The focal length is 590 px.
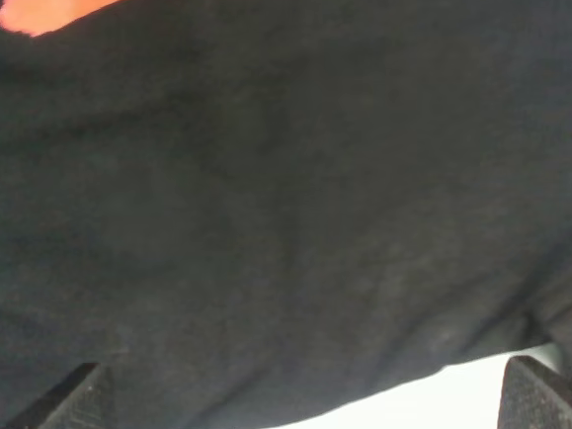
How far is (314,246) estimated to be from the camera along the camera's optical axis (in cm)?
16.1

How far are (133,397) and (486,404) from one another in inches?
4.02

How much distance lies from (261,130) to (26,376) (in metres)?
0.090

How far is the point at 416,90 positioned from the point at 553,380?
0.083 m

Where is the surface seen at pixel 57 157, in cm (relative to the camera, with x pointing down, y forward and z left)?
(-1.4, 15.0, 5.7)

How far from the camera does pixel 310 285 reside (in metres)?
0.163

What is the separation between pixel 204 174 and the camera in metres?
0.154

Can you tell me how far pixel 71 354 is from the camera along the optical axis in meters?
0.160

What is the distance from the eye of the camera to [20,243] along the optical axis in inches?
5.99

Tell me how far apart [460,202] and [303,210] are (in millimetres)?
43

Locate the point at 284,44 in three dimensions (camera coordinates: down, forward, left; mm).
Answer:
(-42, 149, 0)

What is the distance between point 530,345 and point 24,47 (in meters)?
0.157

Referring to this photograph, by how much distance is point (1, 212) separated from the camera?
0.150m

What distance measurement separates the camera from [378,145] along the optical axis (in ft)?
0.513

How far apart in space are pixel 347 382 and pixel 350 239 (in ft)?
0.138

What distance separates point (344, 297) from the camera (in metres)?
0.164

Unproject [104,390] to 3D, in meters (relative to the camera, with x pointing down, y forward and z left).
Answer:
(0.031, 0.105, 0.032)

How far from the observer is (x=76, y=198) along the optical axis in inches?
5.99
